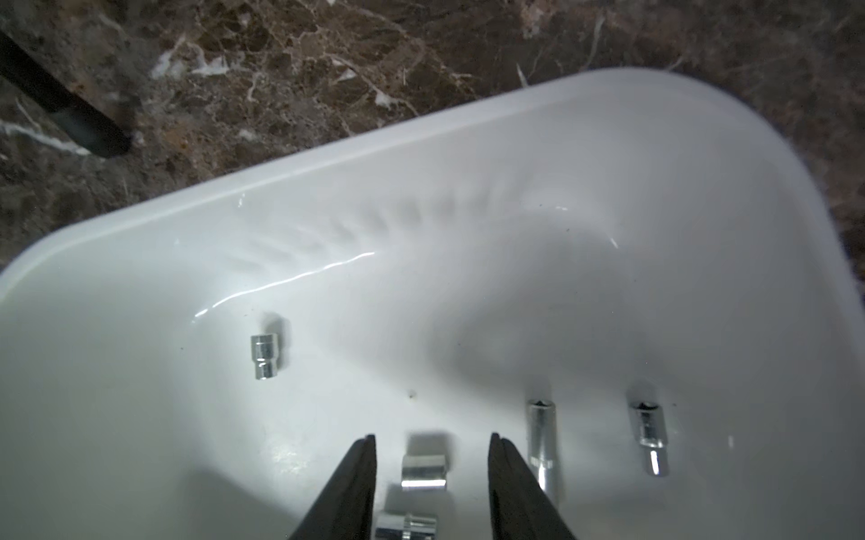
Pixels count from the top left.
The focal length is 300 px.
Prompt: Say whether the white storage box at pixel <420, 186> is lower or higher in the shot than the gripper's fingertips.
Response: Higher

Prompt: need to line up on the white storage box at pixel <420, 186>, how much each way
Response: Left: 0.1 inches; up: 2.6 inches

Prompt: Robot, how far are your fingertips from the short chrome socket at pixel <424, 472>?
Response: 2.1 inches

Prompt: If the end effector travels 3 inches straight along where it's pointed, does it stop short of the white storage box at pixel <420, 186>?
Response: No

